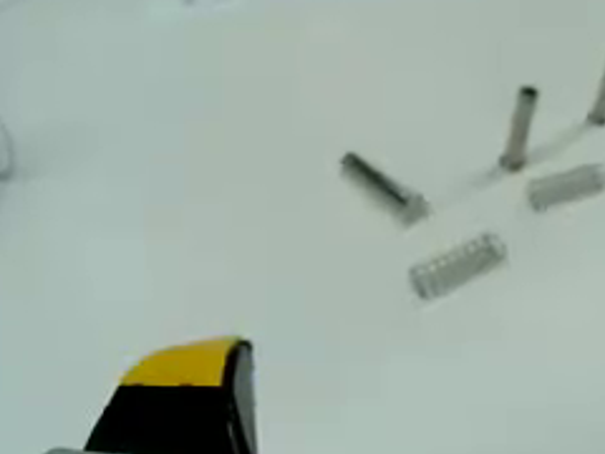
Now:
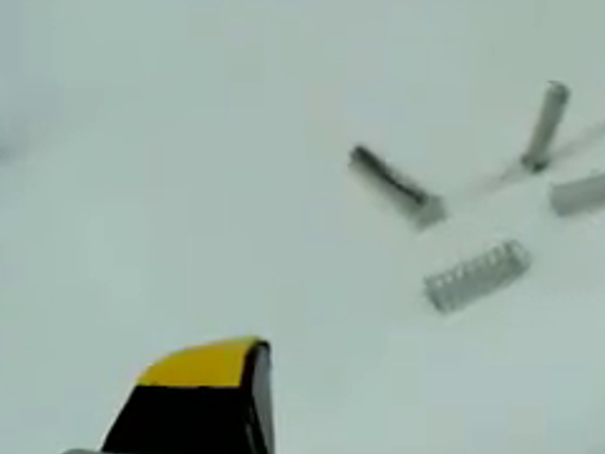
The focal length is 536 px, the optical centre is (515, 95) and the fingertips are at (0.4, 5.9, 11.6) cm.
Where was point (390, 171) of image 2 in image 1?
[378, 174]
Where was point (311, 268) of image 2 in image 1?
[304, 265]
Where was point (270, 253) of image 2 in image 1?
[267, 253]
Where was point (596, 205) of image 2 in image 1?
[571, 198]
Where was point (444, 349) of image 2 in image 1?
[428, 342]
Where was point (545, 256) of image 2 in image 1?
[522, 246]
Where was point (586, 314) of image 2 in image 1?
[561, 298]
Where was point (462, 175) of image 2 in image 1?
[445, 175]
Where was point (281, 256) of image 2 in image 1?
[276, 255]
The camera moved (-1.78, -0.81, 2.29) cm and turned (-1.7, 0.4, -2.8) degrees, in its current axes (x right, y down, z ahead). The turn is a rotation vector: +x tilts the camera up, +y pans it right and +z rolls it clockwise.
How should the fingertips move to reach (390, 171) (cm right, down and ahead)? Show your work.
Same point in image 1: (378, 174)
Lens distortion: small
Corrected for the turn = (378, 174) rotated by (1.7, -0.4, 2.8) degrees = (371, 151)
Disparity in y = 151 - 171 = -20 px
Pixels from centre = 151 - 95 = 56 px
Depth = (focal length * move down - pixels from centre * move ahead) / disparity = (536 * (-0.81) - 56 * 2.29) / (-20) = (-434.16 - 128.24) / (-20) = -562.4 / (-20) = 28.1 cm
Right of the camera ≈ -6.7 cm
Down from the camera ≈ 4.1 cm
From the fingertips = (right, down, depth) - fingertips = (-6.7, 4.1, 28.1) - (0.4, 5.9, 11.6) = (-7.1, -1.8, 16.5) cm
Between the fingers? no
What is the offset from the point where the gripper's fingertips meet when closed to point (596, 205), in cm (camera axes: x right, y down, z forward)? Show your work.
Same point in image 1: (571, 198)
Lens distortion: small
Corrected for the turn = (571, 198) rotated by (1.7, -0.4, 2.8) degrees = (562, 184)
Disparity in x = 562 - 596 = -34 px
Pixels from centre = 562 - 515 = 47 px
Depth = (focal length * move right - pixels from centre * move ahead) / disparity = (536 * (-1.78) - 47 * 2.29) / (-34) = (-954.08 - 107.63) / (-34) = -1061.71 / (-34) = 31.2 cm
Right of the camera = (x - centre x) * depth / focal length = (596 - 515) * 31.2 / 536 = 4.7 cm
Down from the camera = (y - centre y) * depth / focal length = (205 - 95) * 31.2 / 536 = 6.4 cm
From the fingertips = (right, down, depth) - fingertips = (4.7, 6.4, 31.2) - (0.4, 5.9, 11.6) = (4.3, 0.5, 19.6) cm
Between the fingers? no
